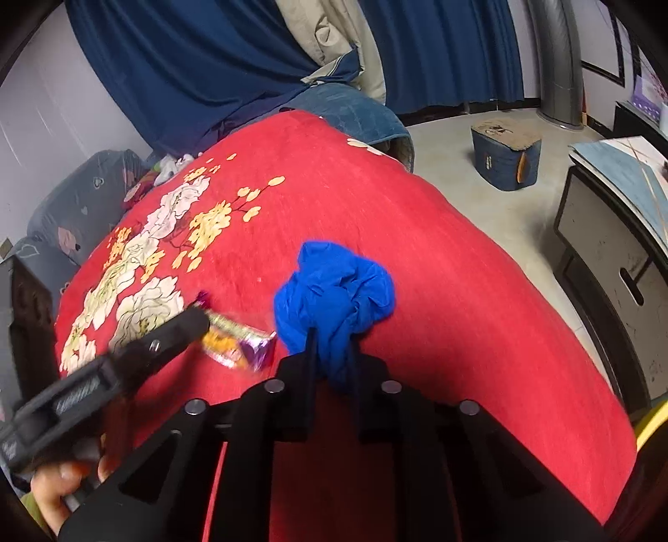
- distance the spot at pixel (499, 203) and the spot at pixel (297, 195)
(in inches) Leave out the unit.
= 39.3
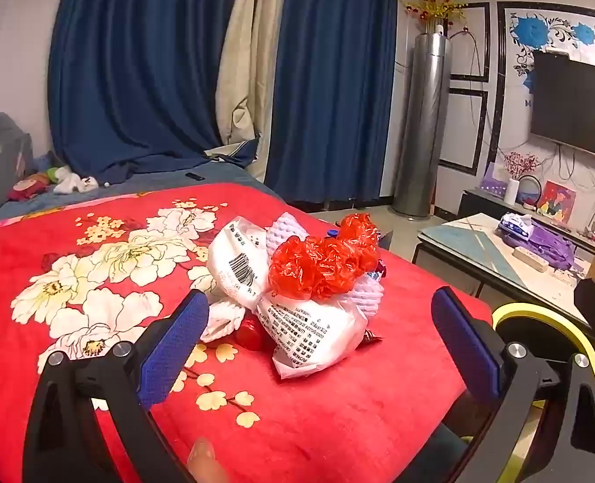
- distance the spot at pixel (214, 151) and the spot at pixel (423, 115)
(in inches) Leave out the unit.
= 70.8
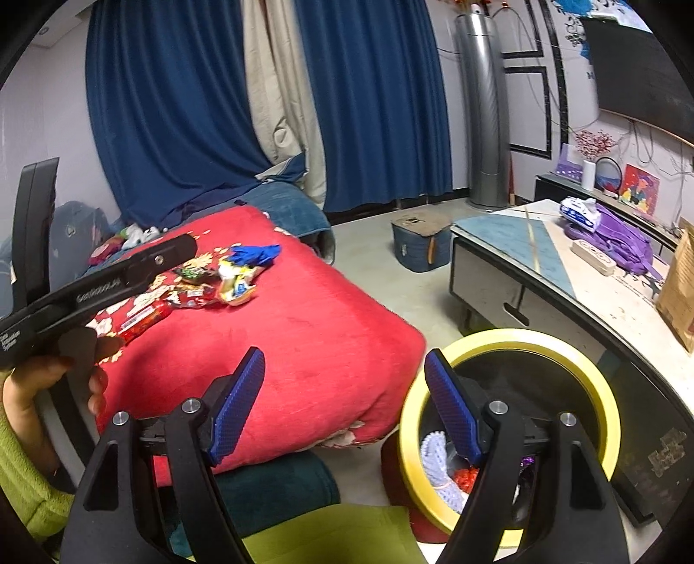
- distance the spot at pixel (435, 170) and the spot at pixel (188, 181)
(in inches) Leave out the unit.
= 74.8
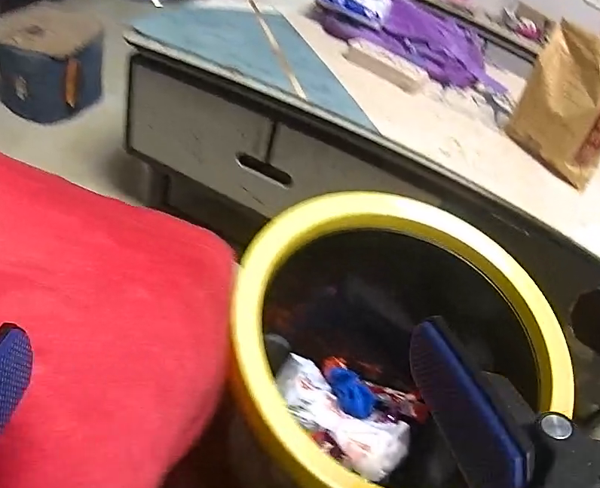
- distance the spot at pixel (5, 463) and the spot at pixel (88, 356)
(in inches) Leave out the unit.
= 2.2
